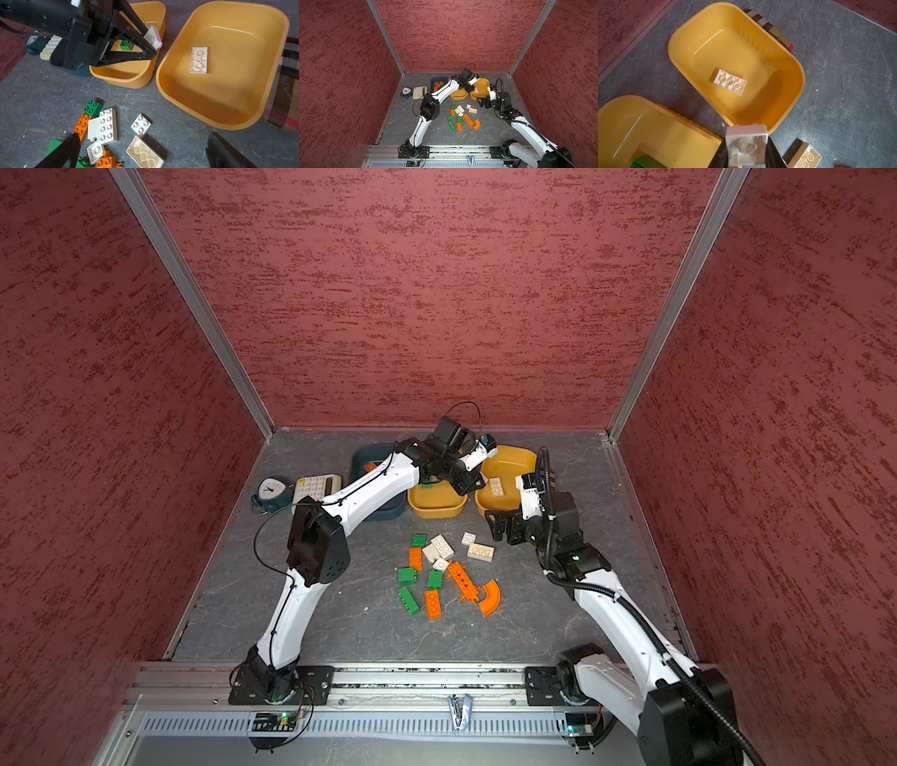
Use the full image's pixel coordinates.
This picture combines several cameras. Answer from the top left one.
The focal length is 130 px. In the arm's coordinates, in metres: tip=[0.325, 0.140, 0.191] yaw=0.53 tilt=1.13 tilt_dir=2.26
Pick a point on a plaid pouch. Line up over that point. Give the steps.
Plaid pouch: at (295, 82)
Where the gripper would land: (174, 159)
Error right in the picture ~ 0.201 m
Error up in the picture ~ 0.088 m
Picture right, in the arm's axes = (cos(yaw), sin(yaw)) = (cos(0.53), sin(0.53)) = (0.863, 0.506)
Picture up, in the arm's axes = (-sin(yaw), cos(yaw)) = (-0.506, 0.863)
Move = error right * picture right + error up * picture up = 0.201 * (0.863, 0.506) + 0.088 * (-0.506, 0.863) = (0.129, 0.178) m
New position = tip + move = (0.325, 0.140) + (0.129, 0.178) = (0.454, 0.318) m
Length of the move = sqrt(0.129**2 + 0.178**2) = 0.220 m
Lined up to begin with (within 0.02 m)? 0.220 >= 0.02, so no
